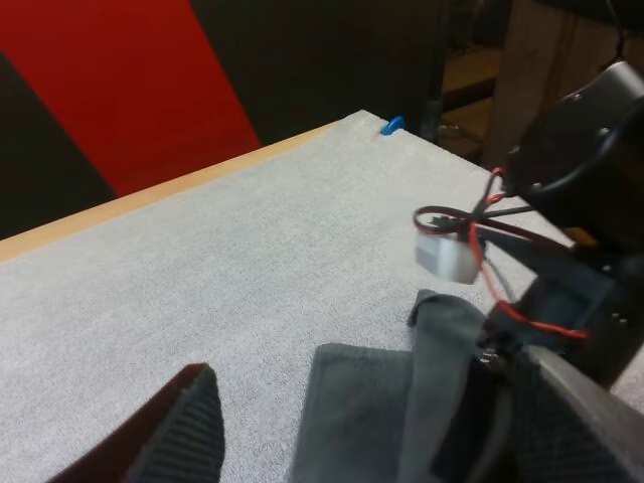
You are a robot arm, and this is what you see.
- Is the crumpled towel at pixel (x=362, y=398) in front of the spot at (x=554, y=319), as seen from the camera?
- No
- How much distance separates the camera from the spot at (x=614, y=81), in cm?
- Approximately 26.9 cm.
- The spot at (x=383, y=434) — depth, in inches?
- Maybe 19.4 in.
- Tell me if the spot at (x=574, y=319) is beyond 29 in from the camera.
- No
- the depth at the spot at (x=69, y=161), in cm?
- About 101.0 cm from the camera.
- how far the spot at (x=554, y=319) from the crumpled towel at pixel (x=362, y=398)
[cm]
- About 24.7 cm, straight-line.
